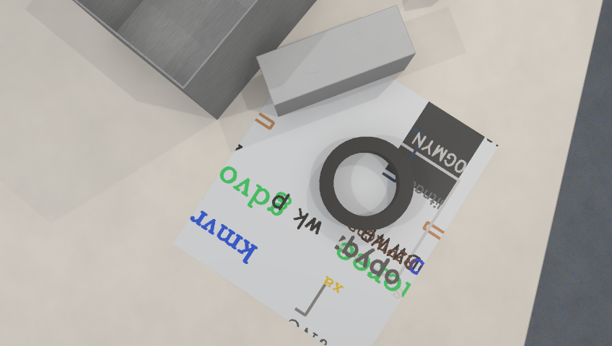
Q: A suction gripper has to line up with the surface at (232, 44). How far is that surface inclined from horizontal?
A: 90 degrees
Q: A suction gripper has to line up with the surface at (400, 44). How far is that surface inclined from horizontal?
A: 0 degrees
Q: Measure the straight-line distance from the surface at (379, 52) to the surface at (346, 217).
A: 7.3in
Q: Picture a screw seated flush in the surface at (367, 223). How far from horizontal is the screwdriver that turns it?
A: 90 degrees
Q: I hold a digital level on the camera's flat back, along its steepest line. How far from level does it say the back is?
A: 4 degrees
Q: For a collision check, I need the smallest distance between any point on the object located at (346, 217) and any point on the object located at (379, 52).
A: 2.3in
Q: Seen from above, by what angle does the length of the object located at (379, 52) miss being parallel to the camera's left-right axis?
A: 20 degrees
